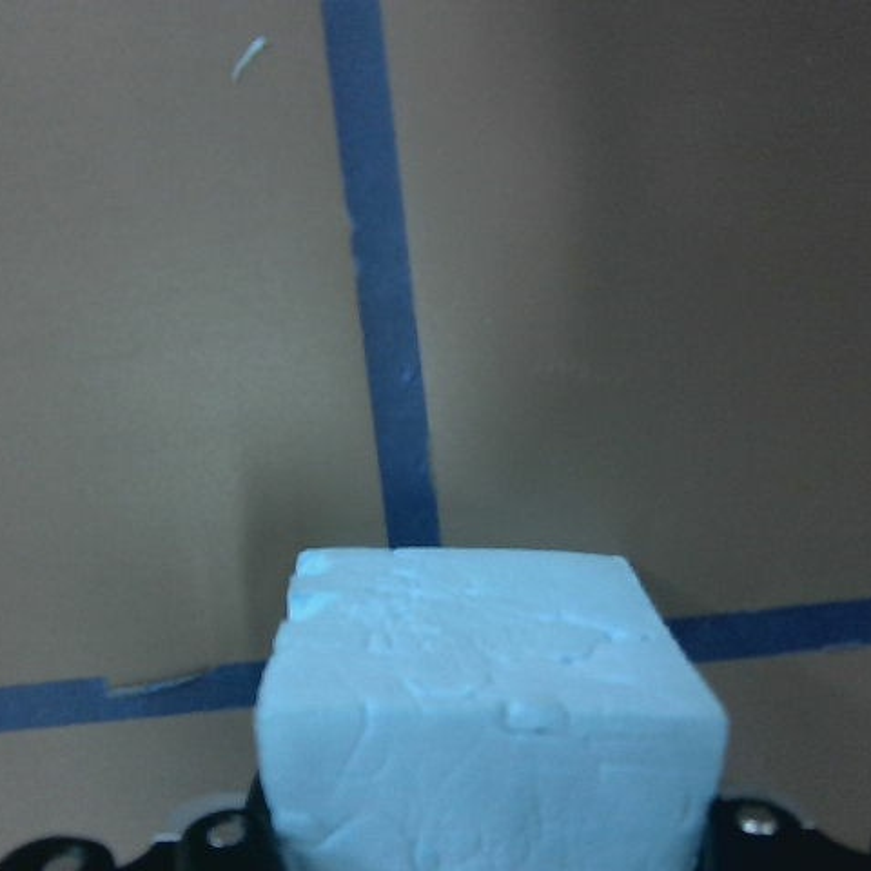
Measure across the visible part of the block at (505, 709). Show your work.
Real size ≈ 5.9 cm
Endpoints: (256, 709), (721, 709)
Apparent size = 721 - 256 = 465 px
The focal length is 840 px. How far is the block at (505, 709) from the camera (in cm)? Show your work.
Depth = focal length · real size / apparent size = 840 · 5.9 / 465 = 10.7 cm
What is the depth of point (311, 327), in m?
0.151
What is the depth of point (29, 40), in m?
0.141
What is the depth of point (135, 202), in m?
0.147
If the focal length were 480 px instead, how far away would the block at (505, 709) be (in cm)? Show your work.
Depth = focal length · real size / apparent size = 480 · 5.9 / 465 = 6.1 cm
